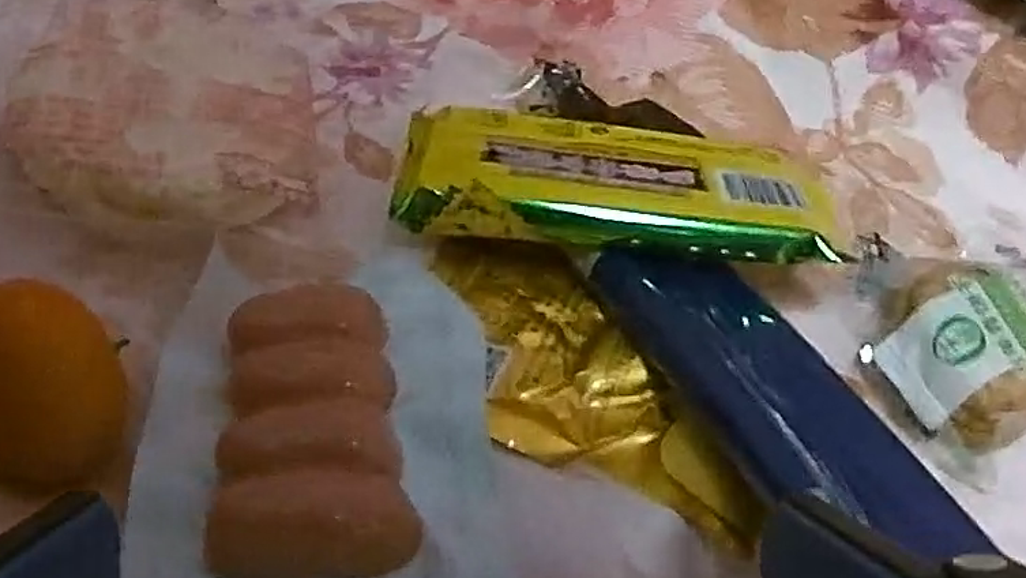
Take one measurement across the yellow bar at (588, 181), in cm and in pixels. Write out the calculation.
Physical span ≈ 10.4 cm
Endpoints: (398, 166), (834, 202)
Span in pixels = sqrt((834 - 398)^2 + (202 - 166)^2) = 437 px
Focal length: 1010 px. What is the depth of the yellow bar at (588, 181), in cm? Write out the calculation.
Depth = focal length * physical span / span in pixels = 1010 * 10.4 / 437 = 24.0 cm
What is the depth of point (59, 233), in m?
0.21
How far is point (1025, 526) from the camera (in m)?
0.21
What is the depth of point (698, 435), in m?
0.20
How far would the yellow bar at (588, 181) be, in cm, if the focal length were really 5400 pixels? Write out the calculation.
Depth = focal length * physical span / span in pixels = 5400 * 10.4 / 437 = 128.5 cm
